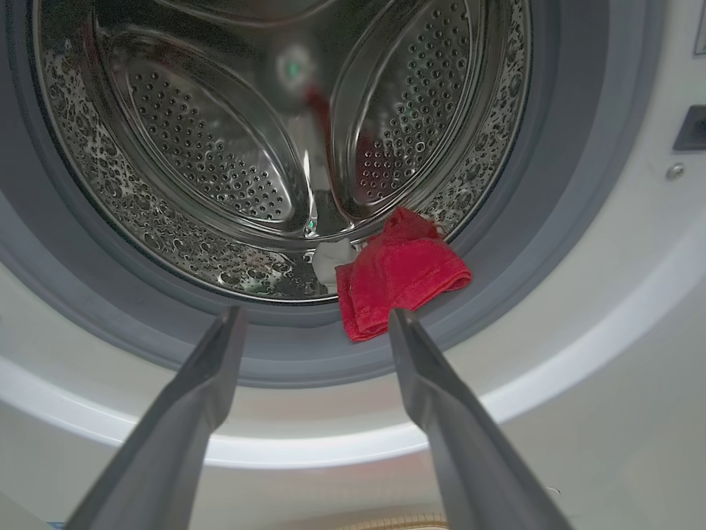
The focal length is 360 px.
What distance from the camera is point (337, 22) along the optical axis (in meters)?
0.428

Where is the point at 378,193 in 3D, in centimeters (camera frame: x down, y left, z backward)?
(-10.9, -3.8, -56.3)

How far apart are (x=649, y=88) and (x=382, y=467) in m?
0.283

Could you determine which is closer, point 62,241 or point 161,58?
point 62,241

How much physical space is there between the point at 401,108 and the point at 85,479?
1.757 feet

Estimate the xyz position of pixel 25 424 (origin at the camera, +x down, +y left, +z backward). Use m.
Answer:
(0.105, 0.215, -0.206)

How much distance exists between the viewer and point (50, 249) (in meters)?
0.171

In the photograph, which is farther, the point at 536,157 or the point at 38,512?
the point at 38,512

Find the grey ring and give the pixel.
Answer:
(293,350)

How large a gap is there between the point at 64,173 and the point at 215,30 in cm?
30.9

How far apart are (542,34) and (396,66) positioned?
0.333 metres

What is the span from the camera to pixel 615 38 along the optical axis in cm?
13.9

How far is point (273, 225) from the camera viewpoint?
22.19 inches

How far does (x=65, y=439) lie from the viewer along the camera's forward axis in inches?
8.67

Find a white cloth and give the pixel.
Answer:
(330,257)

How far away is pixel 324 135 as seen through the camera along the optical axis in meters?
0.502

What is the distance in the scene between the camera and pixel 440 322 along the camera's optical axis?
204 millimetres

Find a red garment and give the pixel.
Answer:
(401, 272)

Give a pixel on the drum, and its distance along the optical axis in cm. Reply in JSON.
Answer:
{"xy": [204, 146], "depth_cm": 49.3}

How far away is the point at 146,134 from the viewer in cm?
47.1

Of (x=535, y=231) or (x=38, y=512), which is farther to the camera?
(x=38, y=512)
